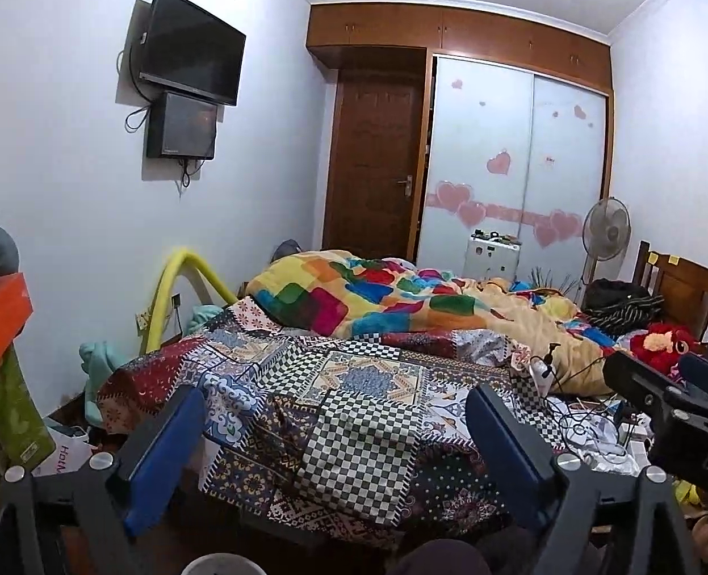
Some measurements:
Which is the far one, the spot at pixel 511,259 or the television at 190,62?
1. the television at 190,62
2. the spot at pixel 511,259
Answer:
2
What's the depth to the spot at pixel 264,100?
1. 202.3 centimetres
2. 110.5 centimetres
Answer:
1
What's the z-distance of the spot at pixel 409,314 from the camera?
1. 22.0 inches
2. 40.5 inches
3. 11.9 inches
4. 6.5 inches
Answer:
2
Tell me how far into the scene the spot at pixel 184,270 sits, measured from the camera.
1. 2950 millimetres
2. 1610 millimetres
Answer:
2
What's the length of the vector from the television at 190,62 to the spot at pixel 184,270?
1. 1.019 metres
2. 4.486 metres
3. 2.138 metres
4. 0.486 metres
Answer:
1
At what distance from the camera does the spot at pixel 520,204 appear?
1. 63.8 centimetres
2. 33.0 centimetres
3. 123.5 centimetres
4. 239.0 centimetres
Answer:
4
